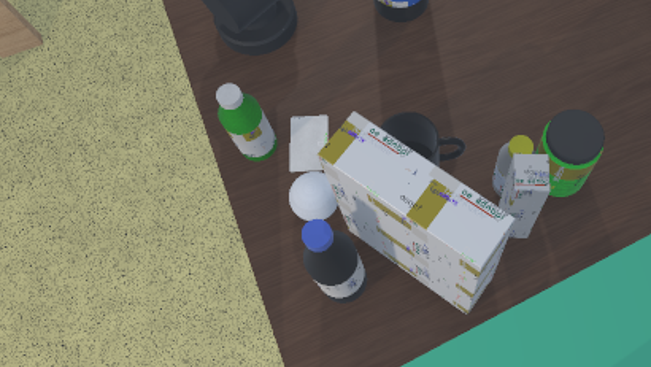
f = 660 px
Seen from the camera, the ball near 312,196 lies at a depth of 87 cm.
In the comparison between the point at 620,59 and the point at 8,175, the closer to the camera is the point at 620,59.
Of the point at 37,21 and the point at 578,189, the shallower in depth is the point at 578,189.
